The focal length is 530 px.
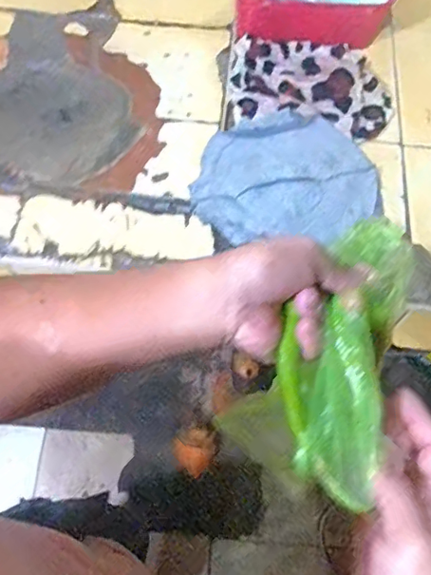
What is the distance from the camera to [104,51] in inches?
31.44

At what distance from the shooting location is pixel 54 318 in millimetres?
307

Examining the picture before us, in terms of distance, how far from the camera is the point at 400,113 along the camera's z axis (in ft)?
2.065

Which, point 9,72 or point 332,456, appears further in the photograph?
point 9,72

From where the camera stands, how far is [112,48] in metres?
0.802

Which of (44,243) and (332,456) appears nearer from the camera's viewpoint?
(332,456)

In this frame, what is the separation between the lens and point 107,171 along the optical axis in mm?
707

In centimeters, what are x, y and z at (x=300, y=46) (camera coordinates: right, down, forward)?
(10.3, -29.6, 65.7)

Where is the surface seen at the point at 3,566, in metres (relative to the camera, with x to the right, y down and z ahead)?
(-0.097, 0.127, 0.241)

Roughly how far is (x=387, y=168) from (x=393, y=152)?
0.083ft

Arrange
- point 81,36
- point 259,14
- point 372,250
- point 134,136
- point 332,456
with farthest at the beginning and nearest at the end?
1. point 81,36
2. point 134,136
3. point 259,14
4. point 372,250
5. point 332,456

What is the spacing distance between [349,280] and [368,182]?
270 millimetres

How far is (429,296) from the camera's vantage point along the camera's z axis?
53.4cm

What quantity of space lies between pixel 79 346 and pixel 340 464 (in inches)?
6.55

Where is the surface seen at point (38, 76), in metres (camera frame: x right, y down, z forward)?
(-0.258, -0.307, 0.768)

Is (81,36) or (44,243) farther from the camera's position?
(81,36)

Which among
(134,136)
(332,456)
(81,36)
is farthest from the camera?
(81,36)

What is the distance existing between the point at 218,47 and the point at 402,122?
0.333m

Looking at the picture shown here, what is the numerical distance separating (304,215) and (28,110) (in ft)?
1.447

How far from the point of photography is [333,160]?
1.924 feet

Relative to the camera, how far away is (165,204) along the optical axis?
1.858 ft

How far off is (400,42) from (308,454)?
58.1 centimetres

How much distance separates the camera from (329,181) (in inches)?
22.65
